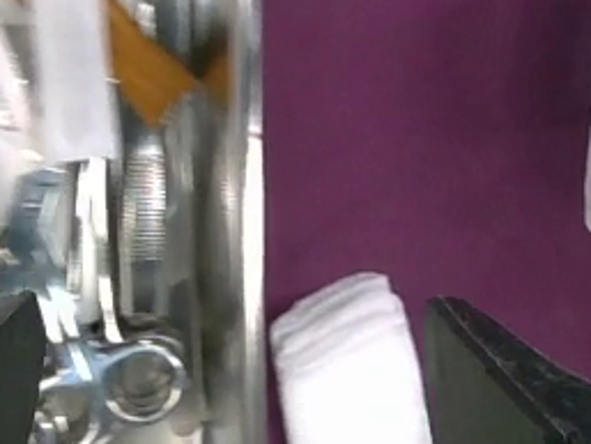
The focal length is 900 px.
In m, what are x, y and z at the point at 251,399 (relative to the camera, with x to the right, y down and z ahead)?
(-0.013, 0.051, 0.259)

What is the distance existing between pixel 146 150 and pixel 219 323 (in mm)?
58

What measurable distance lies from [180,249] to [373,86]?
81 mm

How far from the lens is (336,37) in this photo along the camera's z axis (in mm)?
282

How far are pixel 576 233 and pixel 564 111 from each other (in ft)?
0.156

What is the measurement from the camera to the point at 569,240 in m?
0.337

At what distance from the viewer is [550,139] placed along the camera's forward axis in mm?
321

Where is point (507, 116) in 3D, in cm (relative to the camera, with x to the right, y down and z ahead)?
(7.2, -3.6, 31.1)

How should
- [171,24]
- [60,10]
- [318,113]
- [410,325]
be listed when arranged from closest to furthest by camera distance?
[60,10] → [171,24] → [318,113] → [410,325]

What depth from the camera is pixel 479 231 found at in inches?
12.67

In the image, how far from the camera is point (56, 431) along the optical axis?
0.276m

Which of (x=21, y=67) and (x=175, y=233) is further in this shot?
(x=175, y=233)

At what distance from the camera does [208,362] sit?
11.33 inches

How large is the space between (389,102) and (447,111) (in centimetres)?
2.2

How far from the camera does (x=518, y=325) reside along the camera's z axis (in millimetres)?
341

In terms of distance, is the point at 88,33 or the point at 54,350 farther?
the point at 54,350

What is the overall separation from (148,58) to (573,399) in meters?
0.177

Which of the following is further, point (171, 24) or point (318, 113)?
point (318, 113)

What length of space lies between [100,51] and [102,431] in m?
0.120

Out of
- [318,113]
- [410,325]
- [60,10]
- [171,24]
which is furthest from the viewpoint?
[410,325]

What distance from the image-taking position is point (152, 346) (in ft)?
0.921

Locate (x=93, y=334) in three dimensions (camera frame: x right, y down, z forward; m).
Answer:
(-0.062, 0.034, 0.272)

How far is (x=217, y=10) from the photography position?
0.242 metres
